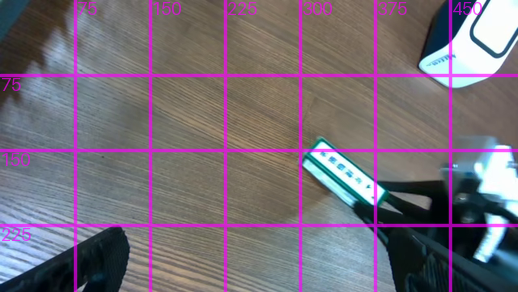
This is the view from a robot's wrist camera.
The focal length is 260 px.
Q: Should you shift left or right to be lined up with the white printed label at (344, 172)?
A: right
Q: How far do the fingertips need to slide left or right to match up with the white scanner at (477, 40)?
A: For the white scanner at (477, 40): 27.5 cm right.
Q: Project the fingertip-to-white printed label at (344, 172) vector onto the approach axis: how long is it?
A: Around 16.9 cm forward.
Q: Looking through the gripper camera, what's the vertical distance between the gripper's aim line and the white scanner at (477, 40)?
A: Estimate: 4.7 cm up.
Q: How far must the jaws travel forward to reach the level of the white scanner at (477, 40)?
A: The white scanner at (477, 40) is 28.6 cm ahead.
